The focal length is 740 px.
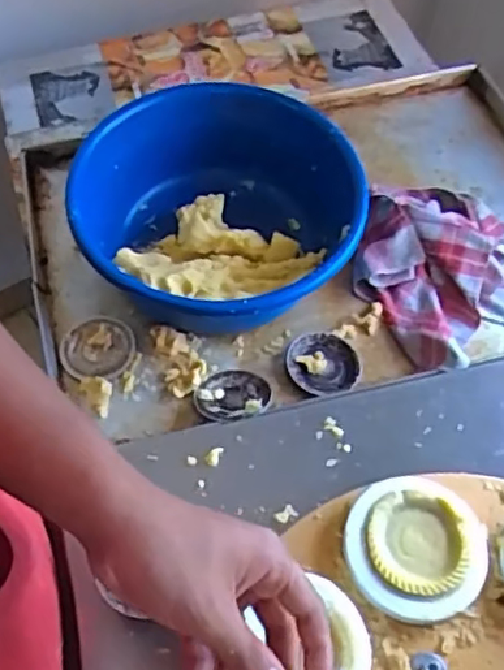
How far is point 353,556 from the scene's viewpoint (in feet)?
1.804

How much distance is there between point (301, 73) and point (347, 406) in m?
0.518

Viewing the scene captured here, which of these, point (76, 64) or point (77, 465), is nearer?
point (77, 465)

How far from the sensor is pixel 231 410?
712 millimetres

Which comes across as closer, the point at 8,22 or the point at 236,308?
the point at 236,308

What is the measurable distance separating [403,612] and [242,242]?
0.396 metres

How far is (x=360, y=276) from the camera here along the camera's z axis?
800mm

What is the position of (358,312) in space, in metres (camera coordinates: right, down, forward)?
(0.113, -0.025, 0.797)

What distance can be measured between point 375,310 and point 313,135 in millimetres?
198

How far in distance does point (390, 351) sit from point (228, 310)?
0.200 meters

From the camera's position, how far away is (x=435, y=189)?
0.866 metres

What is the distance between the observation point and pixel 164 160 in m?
0.820

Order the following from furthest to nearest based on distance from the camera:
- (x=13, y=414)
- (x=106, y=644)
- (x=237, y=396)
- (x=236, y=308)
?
(x=237, y=396) → (x=236, y=308) → (x=106, y=644) → (x=13, y=414)

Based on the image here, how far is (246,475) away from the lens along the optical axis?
0.644 m

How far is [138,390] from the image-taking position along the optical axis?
73.5cm

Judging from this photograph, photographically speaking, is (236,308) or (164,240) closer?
(236,308)

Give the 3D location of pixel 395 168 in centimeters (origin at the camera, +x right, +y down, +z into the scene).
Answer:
(17.5, -20.6, 90.6)

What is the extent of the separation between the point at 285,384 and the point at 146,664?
28.8cm

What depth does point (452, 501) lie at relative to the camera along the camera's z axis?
565 millimetres

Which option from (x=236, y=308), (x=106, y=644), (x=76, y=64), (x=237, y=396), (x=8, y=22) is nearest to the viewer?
(x=106, y=644)

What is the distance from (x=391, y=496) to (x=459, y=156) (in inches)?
20.15

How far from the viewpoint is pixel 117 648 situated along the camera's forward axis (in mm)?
573

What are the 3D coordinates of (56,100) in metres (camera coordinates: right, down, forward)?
(-0.252, -0.303, 0.919)
